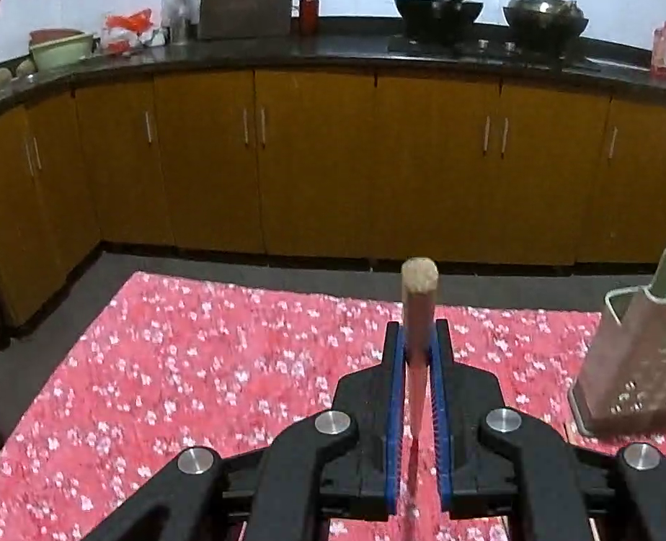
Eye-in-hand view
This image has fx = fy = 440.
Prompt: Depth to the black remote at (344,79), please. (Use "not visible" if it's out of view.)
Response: not visible

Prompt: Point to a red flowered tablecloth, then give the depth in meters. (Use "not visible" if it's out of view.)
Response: (168,405), 0.34 meters

